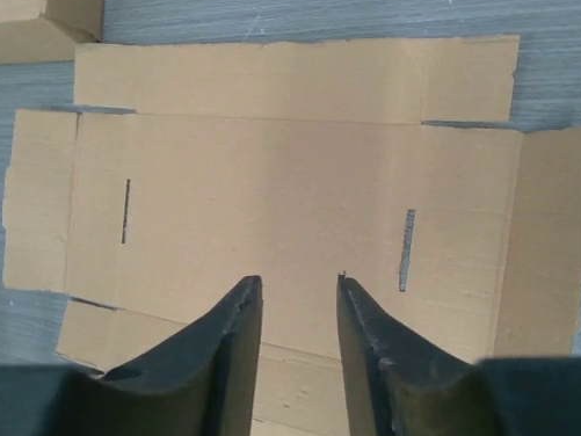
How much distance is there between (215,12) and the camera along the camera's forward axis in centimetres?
38.8

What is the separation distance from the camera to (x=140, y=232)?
16.29 inches

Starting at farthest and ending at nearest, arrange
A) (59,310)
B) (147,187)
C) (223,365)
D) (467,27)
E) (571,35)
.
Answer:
(59,310), (147,187), (467,27), (571,35), (223,365)

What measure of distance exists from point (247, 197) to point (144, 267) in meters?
0.120

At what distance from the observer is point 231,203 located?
14.93 inches

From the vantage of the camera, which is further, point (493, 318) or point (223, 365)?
point (493, 318)

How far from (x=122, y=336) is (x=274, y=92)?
26.0cm

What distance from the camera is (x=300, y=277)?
1.166 feet

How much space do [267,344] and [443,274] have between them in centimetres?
14.9

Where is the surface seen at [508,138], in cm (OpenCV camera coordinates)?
(14.6, -5.3, 30.1)

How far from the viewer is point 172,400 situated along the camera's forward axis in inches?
2.13

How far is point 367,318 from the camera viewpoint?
104 millimetres

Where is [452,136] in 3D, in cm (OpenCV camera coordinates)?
(11.3, -5.7, 31.5)

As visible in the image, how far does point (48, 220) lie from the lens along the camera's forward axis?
1.501 ft

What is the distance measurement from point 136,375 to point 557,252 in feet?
0.960

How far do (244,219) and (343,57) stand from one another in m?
0.148

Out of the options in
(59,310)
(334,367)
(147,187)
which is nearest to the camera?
(334,367)

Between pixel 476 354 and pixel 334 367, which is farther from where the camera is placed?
pixel 334 367

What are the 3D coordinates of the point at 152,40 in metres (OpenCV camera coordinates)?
(-0.123, -0.159, 0.412)

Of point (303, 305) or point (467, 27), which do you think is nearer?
point (467, 27)

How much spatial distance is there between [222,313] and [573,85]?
288 millimetres

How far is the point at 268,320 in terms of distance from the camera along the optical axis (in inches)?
14.40

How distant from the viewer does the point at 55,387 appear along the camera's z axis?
1.42 inches
